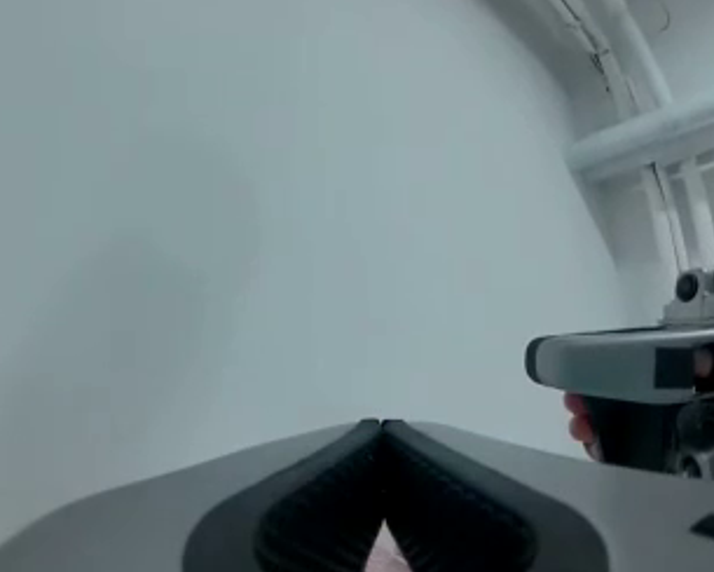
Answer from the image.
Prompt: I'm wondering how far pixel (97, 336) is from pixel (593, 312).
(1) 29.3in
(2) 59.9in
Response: (2) 59.9in

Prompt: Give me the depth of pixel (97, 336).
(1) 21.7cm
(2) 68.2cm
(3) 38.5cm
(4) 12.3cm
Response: (3) 38.5cm

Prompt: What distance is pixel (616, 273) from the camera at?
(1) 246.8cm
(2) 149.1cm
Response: (2) 149.1cm

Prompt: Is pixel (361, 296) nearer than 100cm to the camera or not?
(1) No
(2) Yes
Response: (2) Yes

